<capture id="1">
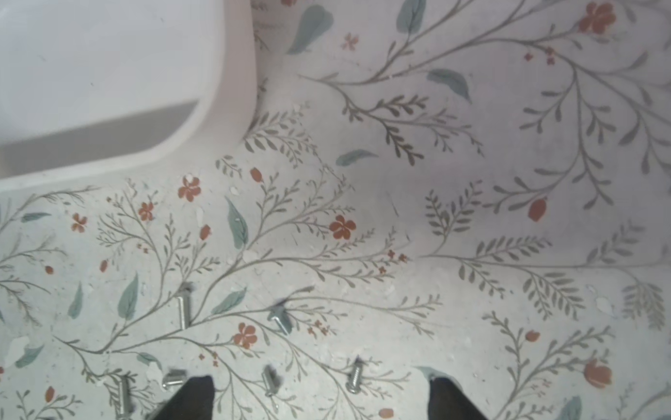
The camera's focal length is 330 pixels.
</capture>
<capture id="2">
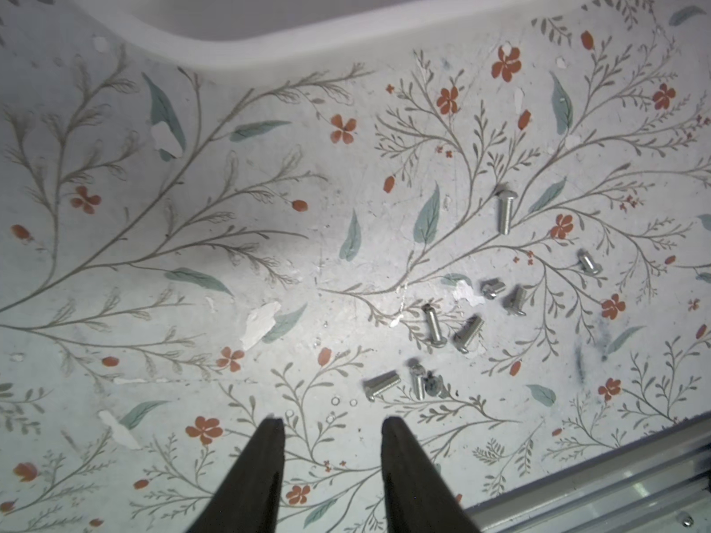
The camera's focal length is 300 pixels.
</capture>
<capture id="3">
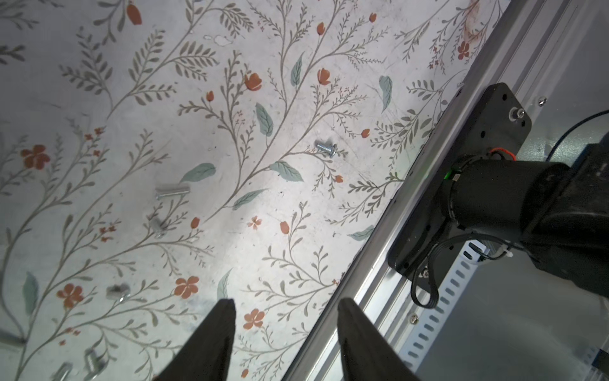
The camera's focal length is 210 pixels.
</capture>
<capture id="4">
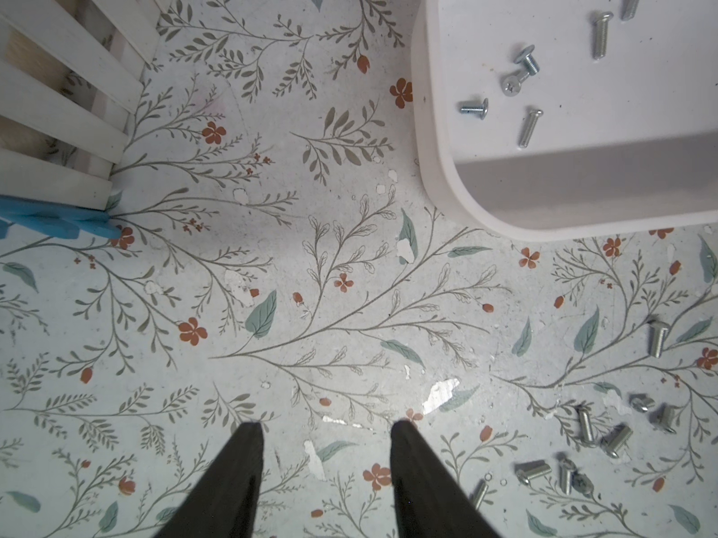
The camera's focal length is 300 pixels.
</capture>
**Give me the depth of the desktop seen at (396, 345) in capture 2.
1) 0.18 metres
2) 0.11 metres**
1

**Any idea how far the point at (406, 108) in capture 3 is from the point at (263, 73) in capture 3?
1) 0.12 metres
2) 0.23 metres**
1

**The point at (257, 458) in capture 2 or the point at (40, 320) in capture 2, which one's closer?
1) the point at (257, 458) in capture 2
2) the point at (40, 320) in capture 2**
1

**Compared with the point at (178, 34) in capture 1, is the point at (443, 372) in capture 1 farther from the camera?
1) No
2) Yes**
1

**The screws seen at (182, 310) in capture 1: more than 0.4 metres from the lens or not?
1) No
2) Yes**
1

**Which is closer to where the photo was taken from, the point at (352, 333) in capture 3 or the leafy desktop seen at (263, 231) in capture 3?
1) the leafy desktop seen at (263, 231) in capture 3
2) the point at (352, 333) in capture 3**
2

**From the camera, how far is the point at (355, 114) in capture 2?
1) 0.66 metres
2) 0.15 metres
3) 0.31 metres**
2

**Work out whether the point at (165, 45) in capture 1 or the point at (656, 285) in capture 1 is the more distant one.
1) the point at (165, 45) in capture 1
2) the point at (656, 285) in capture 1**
1

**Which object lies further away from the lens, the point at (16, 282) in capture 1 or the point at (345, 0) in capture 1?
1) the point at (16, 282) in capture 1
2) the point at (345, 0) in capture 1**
1

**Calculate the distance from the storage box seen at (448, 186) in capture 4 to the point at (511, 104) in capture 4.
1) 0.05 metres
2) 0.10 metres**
2

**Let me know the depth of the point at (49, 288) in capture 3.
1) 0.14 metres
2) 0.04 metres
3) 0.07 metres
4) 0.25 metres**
1

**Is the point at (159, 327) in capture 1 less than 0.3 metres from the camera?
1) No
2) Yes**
2

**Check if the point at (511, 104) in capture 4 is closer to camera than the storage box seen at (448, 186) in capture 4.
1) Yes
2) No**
2

